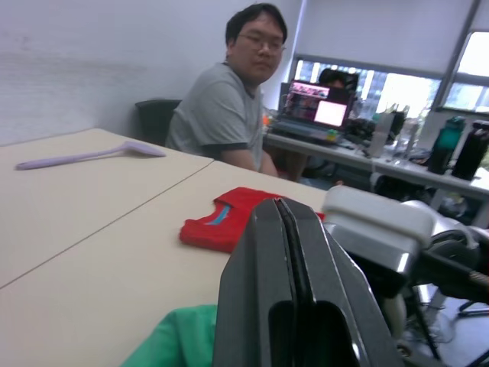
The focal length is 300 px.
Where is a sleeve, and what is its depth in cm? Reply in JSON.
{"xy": [219, 112], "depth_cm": 95.7}
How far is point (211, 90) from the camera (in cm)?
96.0
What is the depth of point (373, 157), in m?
1.164
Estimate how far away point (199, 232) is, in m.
0.415
